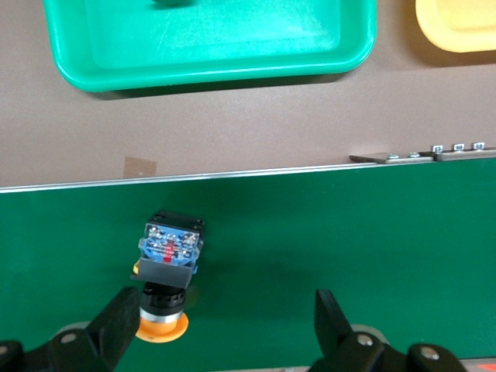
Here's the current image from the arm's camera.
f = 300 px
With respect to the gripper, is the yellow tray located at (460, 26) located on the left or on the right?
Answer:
right
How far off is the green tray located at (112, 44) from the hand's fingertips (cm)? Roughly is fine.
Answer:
around 23 centimetres
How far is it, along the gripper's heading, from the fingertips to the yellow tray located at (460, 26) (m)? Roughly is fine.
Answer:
around 0.10 metres
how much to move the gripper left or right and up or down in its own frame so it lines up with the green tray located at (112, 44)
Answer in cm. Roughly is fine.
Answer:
10 centimetres to the left and 17 centimetres up
